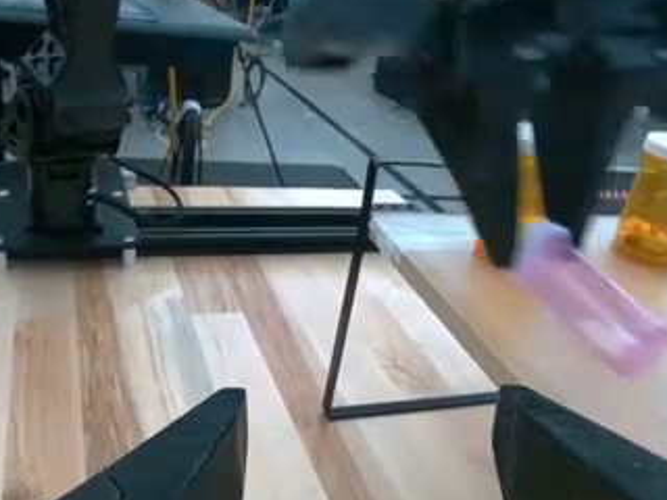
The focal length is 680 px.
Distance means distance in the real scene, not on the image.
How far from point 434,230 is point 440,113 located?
0.14m

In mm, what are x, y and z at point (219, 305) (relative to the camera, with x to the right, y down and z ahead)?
(-96, 47, 562)

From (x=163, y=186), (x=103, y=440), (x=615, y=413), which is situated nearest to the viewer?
(x=615, y=413)

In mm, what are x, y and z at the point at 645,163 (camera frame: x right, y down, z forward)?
(168, -46, 374)

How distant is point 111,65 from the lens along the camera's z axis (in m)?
0.53

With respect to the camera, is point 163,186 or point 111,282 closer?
point 111,282

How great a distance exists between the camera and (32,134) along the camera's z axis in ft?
1.78

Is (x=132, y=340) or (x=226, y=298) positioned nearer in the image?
(x=132, y=340)

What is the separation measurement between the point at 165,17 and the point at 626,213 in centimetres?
80.5

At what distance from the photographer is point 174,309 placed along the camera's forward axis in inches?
21.40

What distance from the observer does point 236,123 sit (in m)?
3.89

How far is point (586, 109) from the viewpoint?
263 millimetres

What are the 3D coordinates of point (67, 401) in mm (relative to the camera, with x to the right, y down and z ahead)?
(-172, 97, 422)

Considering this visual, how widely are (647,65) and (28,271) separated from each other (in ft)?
1.61

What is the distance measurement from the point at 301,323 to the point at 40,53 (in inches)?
11.63

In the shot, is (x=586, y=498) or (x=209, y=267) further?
(x=209, y=267)

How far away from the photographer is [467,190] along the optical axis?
261 millimetres

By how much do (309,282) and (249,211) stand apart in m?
0.13

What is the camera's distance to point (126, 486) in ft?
0.22

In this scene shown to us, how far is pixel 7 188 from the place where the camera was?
2.100 ft

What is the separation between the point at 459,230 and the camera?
0.39m

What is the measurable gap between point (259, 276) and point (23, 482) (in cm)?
30.3

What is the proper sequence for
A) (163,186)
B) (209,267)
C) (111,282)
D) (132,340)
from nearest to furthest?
1. (132,340)
2. (111,282)
3. (209,267)
4. (163,186)
